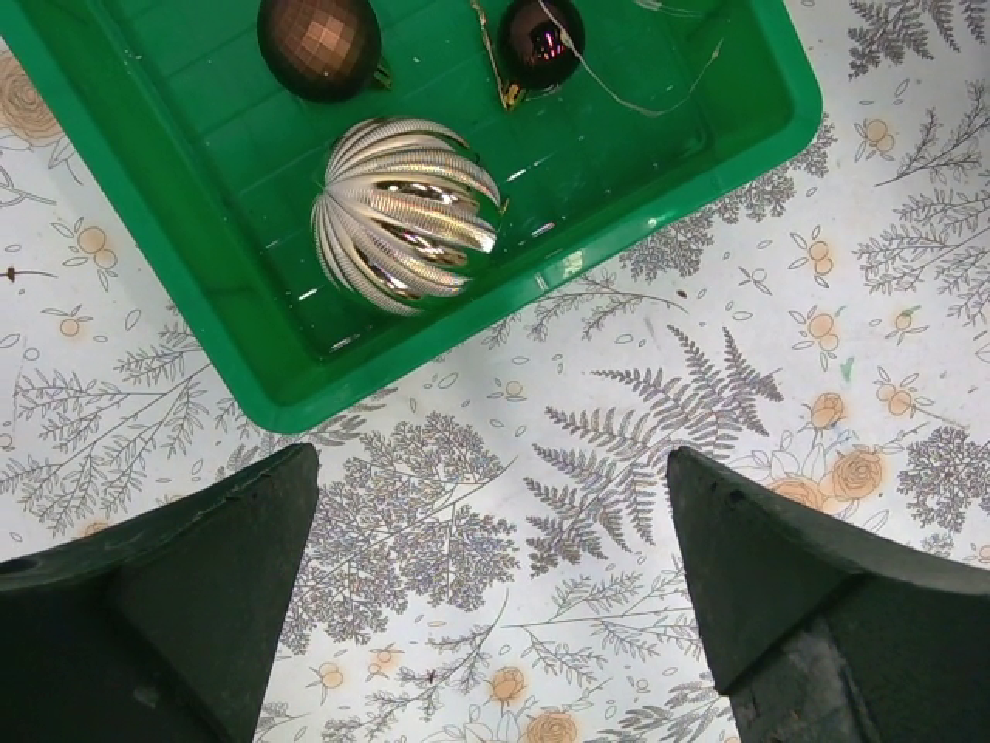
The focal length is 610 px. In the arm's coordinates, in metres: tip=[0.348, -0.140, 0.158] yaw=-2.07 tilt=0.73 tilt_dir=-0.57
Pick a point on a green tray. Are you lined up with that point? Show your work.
Green tray: pixel (208, 158)
Where the gripper would land if it went straight down: (475, 376)
Offset right in the picture ~ -0.120 m
Offset up in the picture ~ 0.100 m
Picture right, in the arm's axes = (cos(yaw), sin(yaw)) = (cos(-2.07), sin(-2.07)) = (-0.479, -0.878)
Picture up, in the arm's axes = (-sin(yaw), cos(yaw)) = (0.878, -0.479)
Move = offset right * picture right + offset up * picture up = -0.120 * (-0.479, -0.878) + 0.100 * (0.878, -0.479) = (0.145, 0.057) m
Target = tip + move = (0.348, -0.140) + (0.145, 0.057) = (0.493, -0.083) m
Distance to move = sqrt(0.145**2 + 0.057**2) = 0.156 m
Lined up (within 0.02 m)? 0.156 >= 0.02, so no
